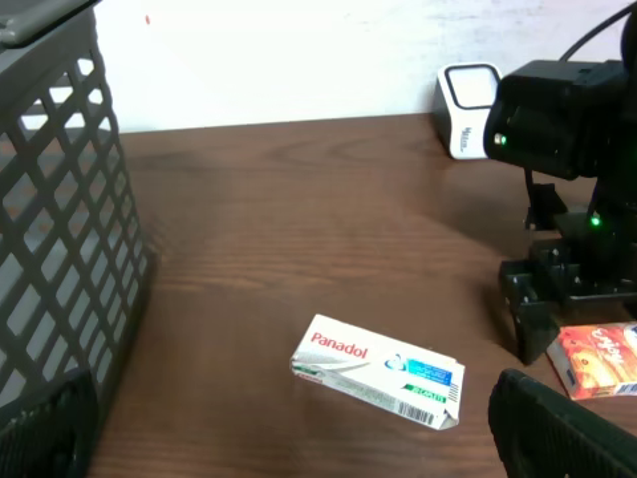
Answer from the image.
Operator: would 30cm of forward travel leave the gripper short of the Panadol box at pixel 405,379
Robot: no
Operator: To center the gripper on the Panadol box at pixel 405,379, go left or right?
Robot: right
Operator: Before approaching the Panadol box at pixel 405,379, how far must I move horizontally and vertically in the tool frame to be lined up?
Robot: 8.6cm to the right and 16.7cm down
